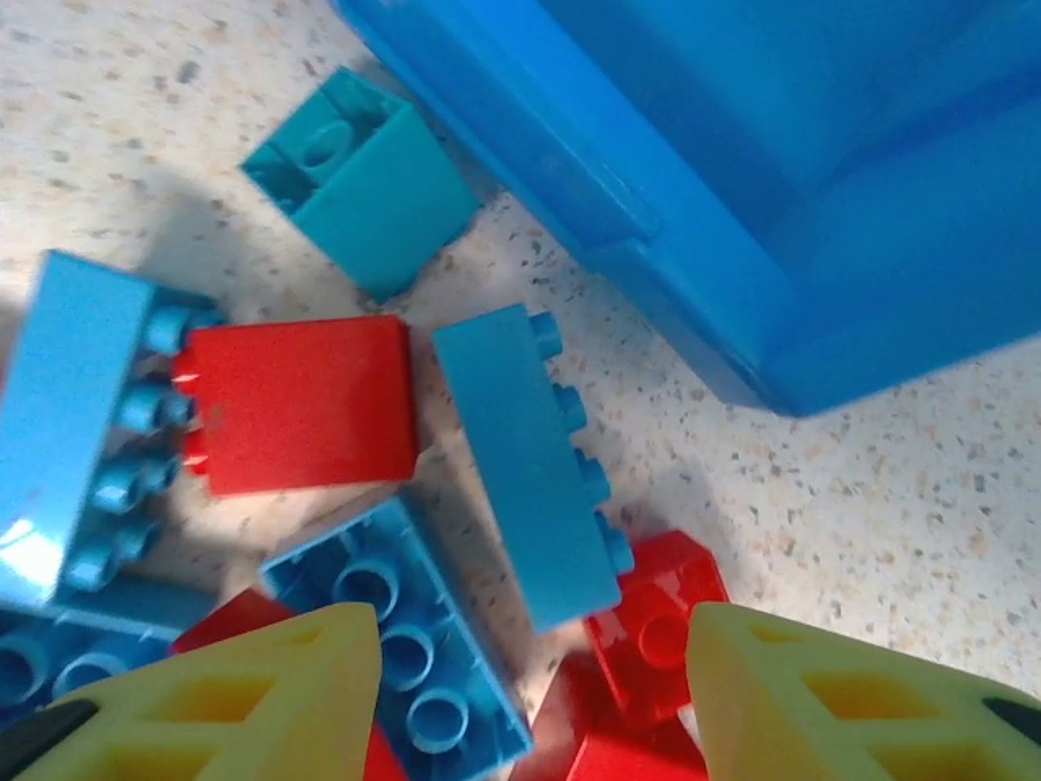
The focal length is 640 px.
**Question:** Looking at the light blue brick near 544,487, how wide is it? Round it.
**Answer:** about 2 cm

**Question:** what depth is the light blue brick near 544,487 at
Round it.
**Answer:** about 13 cm

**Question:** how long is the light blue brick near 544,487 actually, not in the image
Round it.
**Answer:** about 6 cm

